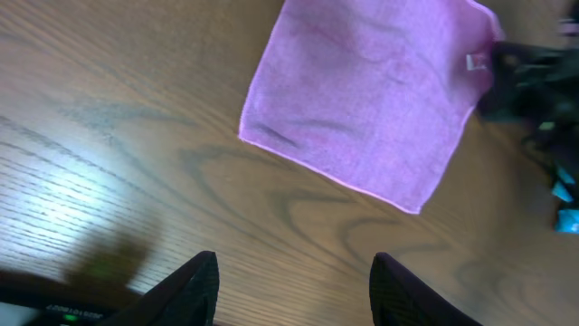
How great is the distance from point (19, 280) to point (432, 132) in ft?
1.616

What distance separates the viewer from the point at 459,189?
442 millimetres

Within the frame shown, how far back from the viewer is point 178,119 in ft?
0.966

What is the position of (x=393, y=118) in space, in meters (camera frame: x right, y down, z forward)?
(0.134, -0.060, 0.383)

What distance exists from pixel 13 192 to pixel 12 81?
0.096m

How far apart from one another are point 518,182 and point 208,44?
528mm

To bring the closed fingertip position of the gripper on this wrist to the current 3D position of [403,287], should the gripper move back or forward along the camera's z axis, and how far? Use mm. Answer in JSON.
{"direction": "back", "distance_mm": 26}

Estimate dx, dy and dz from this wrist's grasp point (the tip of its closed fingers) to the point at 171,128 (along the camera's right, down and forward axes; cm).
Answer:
(-11.9, -6.9, 19.8)

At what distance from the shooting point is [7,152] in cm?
25.0

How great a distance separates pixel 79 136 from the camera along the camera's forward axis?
0.267 metres

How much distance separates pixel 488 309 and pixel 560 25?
19.20 inches

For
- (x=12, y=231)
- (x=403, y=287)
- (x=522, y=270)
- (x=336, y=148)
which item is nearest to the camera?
(x=403, y=287)

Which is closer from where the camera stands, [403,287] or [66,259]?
[403,287]

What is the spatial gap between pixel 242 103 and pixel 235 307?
235 millimetres

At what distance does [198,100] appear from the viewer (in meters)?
0.298

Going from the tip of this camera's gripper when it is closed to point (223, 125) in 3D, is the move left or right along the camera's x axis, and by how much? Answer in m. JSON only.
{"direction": "left", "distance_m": 0.071}

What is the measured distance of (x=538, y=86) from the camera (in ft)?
0.906

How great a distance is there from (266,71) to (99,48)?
0.515 feet

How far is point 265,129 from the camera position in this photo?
326 millimetres

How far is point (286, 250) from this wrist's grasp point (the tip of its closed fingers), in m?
0.271

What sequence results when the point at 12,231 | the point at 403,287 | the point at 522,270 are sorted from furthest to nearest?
1. the point at 522,270
2. the point at 12,231
3. the point at 403,287

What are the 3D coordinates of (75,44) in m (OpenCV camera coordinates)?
(-0.190, -0.105, 0.256)

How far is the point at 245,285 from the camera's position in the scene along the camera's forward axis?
344 millimetres

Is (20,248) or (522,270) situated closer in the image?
(20,248)

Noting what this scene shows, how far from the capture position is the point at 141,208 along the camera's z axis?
0.963 feet

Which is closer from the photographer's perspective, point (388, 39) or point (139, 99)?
point (139, 99)

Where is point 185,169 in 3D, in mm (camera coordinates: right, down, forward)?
(-109, 6, 303)
